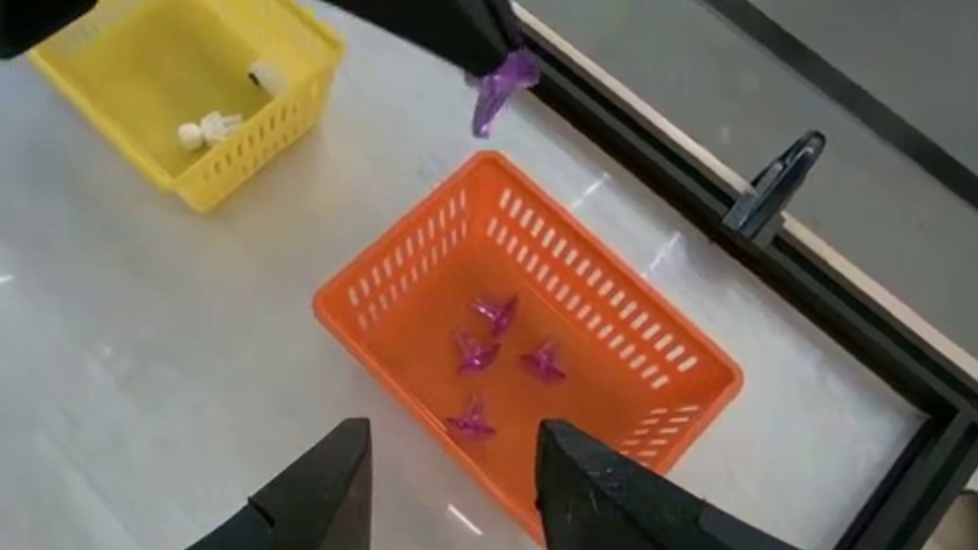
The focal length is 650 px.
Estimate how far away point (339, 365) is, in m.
0.325
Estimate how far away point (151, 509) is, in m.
0.302
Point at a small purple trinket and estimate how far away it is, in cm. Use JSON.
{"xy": [517, 77], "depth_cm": 17.4}
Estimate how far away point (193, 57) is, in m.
0.367
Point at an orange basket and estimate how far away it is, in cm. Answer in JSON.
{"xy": [489, 241], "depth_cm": 33.6}
